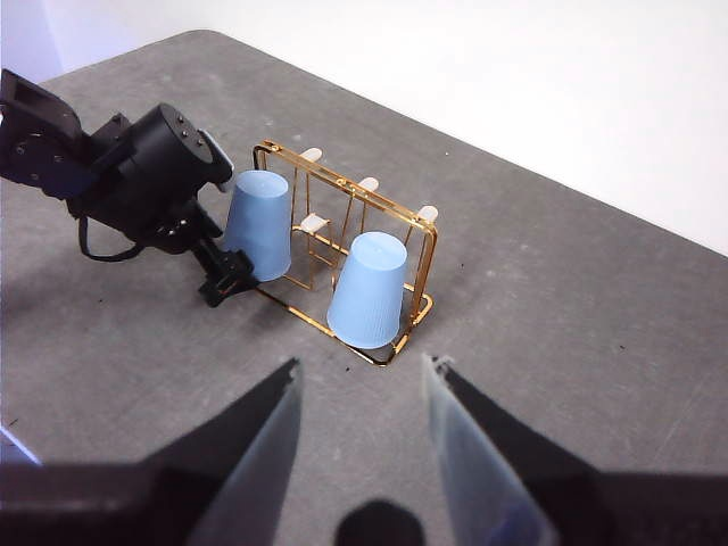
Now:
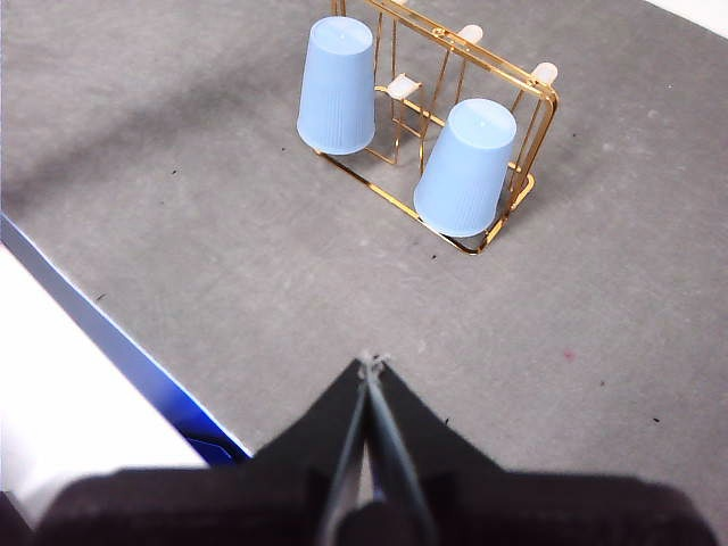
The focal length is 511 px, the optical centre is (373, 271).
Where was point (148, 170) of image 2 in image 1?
[74, 299]
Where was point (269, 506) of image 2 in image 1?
on the gripper
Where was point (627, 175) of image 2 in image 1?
[508, 296]
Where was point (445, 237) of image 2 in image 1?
[356, 350]
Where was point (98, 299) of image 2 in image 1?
[10, 425]
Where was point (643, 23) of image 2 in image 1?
[511, 179]
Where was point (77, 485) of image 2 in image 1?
on the gripper
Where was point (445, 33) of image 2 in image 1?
[347, 183]
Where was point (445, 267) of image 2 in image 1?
[357, 378]
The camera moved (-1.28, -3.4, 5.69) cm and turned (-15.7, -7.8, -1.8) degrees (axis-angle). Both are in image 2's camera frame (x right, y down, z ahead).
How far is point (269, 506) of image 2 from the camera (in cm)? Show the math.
Match in image 1: it moves with the camera, so can't triangulate
Estimated depth: about 5.3 cm
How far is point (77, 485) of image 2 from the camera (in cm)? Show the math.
Match in image 1: it moves with the camera, so can't triangulate
Estimated depth: about 5.5 cm
